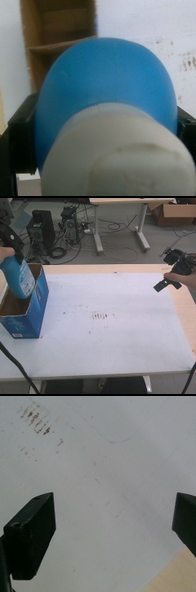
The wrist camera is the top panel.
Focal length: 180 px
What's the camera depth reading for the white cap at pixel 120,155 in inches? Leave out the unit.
2.2
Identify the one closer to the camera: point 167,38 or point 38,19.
point 38,19
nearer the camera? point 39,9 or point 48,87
point 48,87
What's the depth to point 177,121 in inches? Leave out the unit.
3.9
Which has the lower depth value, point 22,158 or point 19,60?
point 22,158
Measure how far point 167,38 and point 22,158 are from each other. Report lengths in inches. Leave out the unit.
16.1
